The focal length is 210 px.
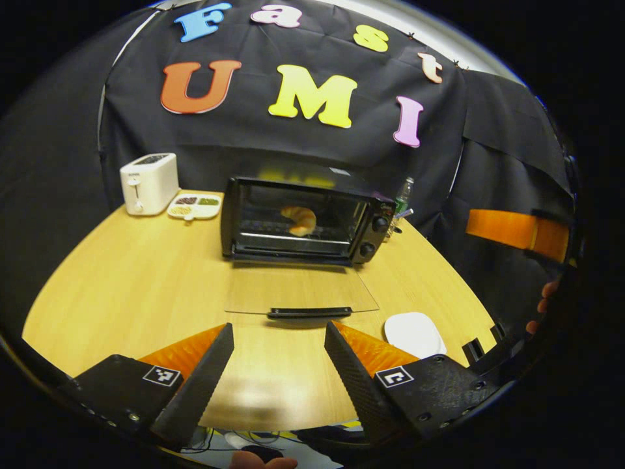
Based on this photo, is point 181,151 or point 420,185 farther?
point 420,185

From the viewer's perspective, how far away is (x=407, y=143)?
787mm

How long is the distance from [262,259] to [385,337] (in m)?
0.279

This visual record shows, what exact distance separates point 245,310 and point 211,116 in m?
0.732

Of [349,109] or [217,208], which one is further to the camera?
[349,109]

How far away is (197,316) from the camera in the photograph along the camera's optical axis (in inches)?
10.09

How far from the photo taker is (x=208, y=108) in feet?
1.828

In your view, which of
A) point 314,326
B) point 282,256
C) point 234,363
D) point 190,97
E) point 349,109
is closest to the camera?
point 234,363

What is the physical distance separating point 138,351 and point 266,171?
40.4 centimetres

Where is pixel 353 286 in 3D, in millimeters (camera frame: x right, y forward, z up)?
(85, 402, -117)

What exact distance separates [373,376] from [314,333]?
23.8cm

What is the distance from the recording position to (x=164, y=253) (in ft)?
1.138

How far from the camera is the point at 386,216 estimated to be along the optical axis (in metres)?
0.390

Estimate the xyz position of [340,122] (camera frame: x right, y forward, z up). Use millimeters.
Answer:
(128, 719, 505)

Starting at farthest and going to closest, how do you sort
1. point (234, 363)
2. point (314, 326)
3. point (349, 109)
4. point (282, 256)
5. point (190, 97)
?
point (349, 109)
point (190, 97)
point (282, 256)
point (314, 326)
point (234, 363)

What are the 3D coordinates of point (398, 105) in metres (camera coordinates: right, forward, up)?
(0.408, 0.698, 0.646)

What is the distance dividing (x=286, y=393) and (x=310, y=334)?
0.113 m

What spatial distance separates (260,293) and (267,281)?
0.036 metres

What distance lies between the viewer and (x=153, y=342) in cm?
18.7

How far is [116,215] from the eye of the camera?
395 millimetres

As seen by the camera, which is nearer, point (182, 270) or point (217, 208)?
point (182, 270)

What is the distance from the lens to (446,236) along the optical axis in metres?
0.940

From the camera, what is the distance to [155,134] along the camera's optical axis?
0.526 metres
